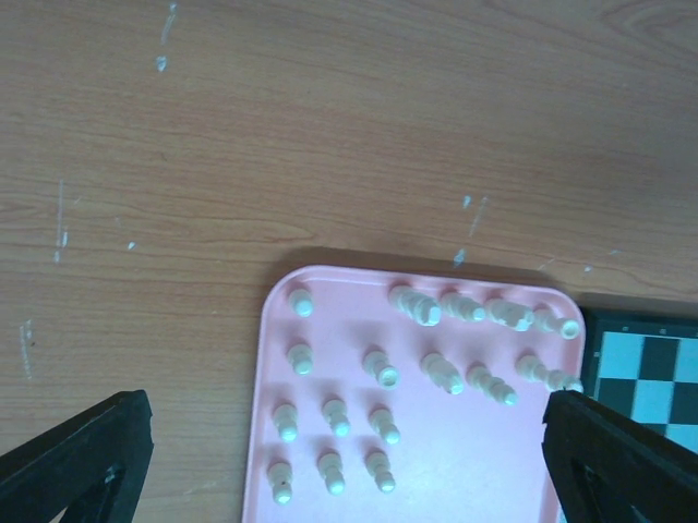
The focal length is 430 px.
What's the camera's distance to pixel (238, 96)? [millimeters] Its depth is about 255 millimeters.
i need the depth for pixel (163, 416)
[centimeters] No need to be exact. 26 centimeters.
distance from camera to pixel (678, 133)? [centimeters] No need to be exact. Its depth is about 31 centimeters.
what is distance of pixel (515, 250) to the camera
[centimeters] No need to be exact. Depth: 30 centimeters.
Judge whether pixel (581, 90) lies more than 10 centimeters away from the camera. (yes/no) Yes
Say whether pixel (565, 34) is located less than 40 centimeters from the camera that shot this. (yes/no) Yes
